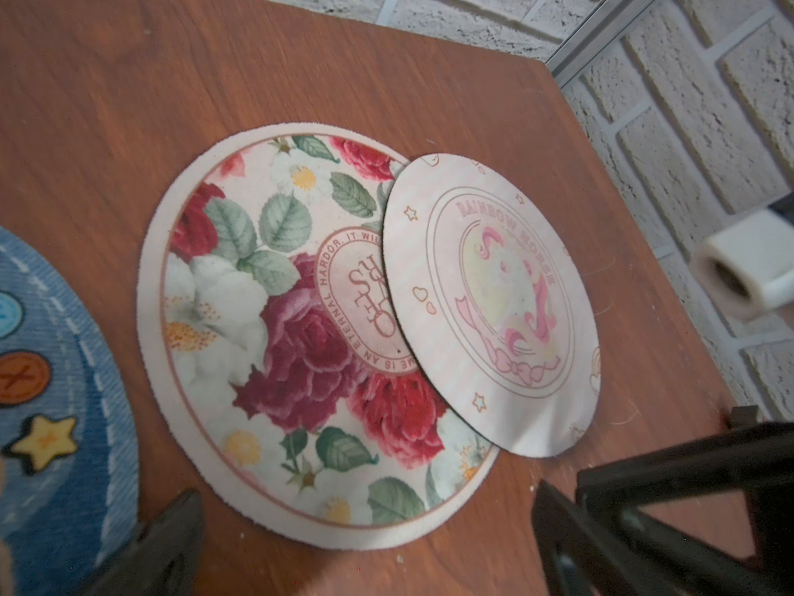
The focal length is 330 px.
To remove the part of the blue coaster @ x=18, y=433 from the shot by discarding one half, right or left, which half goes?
left

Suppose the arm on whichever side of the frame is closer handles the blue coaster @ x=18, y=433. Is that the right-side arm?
no

